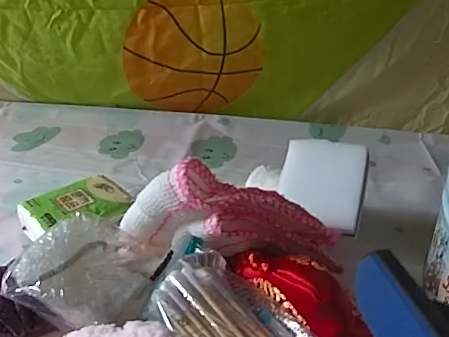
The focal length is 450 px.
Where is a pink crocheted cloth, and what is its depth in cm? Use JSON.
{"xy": [186, 198], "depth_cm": 21.0}
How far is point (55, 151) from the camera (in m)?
0.440
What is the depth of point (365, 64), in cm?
43.5
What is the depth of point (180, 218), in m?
0.224
